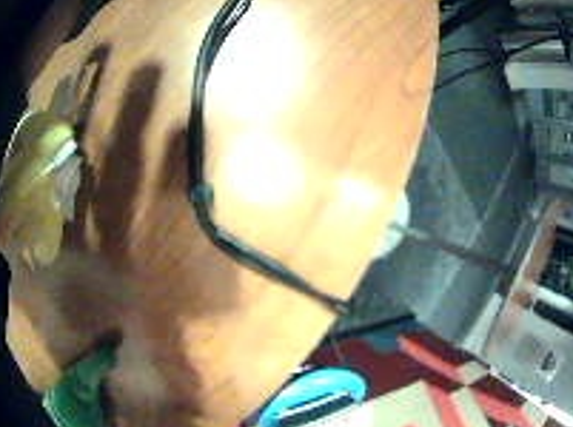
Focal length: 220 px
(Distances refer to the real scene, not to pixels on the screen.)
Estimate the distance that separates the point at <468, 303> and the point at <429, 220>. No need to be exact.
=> 1244 millimeters.
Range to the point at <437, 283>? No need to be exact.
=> 1691 millimeters.
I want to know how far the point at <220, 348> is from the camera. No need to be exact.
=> 108 millimeters.
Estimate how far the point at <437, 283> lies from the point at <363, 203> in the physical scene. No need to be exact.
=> 2203 millimeters.
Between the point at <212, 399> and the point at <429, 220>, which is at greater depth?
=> The point at <429, 220>.
